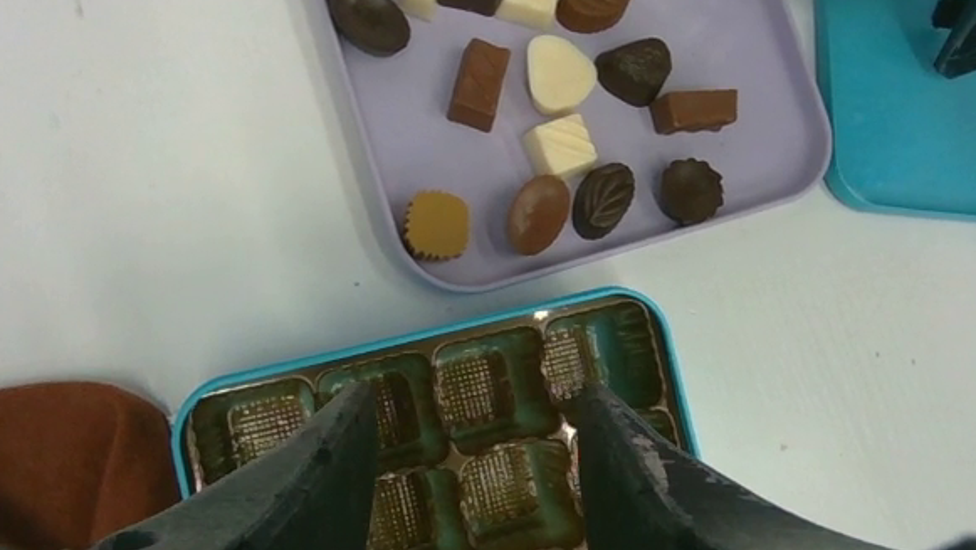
[request] Nudging the purple tray at (718, 15) so it sits nearer the image's vertical centre line means moving it which way, left or right?
[reply] left
[request] If air were blown at the purple tray at (718, 15) from the photo's middle outward, which way would the purple tray at (718, 15) be pushed, right or left?
[reply] right
